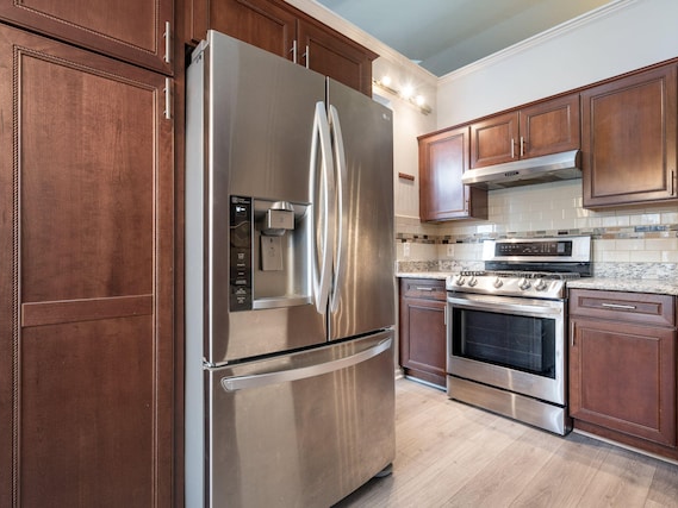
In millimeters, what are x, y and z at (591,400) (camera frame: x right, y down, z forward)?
(1453, 843, 2139)

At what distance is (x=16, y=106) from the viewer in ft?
3.64

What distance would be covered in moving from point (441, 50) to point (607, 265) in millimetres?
2483

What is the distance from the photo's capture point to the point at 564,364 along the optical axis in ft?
7.31

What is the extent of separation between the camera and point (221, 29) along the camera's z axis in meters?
1.49

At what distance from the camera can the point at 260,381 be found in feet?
4.34

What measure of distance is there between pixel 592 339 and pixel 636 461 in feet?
2.10

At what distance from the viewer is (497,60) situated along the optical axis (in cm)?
333

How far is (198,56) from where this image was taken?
52.6 inches

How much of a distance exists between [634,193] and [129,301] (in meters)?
2.86

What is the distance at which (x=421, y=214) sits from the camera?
3.54 meters

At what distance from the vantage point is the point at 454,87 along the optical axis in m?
3.66

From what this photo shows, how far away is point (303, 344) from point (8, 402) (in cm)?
90

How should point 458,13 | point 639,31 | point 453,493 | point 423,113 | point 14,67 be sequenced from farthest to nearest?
point 423,113 → point 458,13 → point 639,31 → point 453,493 → point 14,67

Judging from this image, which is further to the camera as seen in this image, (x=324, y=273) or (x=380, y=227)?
(x=380, y=227)

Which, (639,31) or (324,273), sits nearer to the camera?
(324,273)

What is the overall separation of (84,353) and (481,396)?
2.39m

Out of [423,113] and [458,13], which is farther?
[423,113]

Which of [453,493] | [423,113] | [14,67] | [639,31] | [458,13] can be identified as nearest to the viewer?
[14,67]

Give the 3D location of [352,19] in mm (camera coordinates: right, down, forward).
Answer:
(113, -2006, 3197)

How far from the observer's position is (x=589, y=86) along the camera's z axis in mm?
2524

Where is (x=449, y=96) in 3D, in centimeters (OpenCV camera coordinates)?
(110, -156, 371)

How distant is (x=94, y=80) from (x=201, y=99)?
1.11 feet
